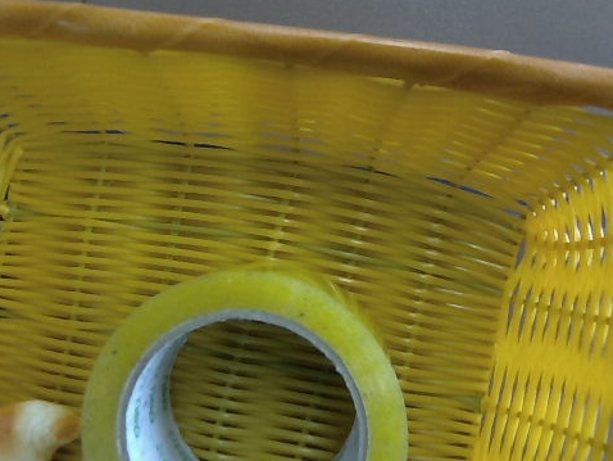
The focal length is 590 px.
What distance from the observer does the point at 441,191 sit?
0.247 m

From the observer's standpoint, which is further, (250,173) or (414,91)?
(250,173)

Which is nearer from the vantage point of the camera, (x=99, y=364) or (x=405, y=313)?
(x=99, y=364)

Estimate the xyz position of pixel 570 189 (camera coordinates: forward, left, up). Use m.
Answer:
(0.220, -0.098, 0.015)

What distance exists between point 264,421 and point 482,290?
10.7 centimetres

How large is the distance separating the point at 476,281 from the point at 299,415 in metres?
0.093

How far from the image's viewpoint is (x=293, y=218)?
25.2cm

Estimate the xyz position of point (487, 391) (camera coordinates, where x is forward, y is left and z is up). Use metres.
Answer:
(0.243, -0.075, -0.066)

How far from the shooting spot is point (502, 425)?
232 millimetres

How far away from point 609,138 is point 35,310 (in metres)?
0.237

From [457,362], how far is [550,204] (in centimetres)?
7.4

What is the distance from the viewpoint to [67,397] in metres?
0.255

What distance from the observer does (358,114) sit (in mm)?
219

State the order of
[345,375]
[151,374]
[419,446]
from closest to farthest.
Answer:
1. [345,375]
2. [151,374]
3. [419,446]

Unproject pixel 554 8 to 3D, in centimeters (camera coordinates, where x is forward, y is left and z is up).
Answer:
(25.0, -10.4, 9.3)

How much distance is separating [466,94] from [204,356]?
147 millimetres

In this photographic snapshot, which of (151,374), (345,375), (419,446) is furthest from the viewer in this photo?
(419,446)

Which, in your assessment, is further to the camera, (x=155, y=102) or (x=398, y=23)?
(x=398, y=23)

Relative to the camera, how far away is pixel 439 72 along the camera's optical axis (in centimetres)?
18.1

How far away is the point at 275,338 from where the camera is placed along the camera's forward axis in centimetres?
24.8

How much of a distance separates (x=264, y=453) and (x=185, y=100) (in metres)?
0.148

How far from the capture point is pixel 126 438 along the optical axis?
0.200 metres

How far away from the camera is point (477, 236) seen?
246mm
